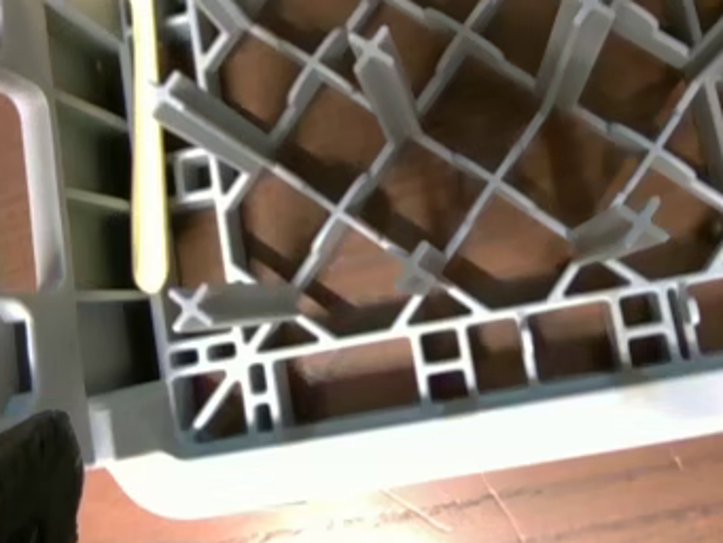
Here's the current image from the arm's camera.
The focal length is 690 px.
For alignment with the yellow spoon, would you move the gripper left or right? left
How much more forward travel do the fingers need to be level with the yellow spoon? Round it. 13 cm
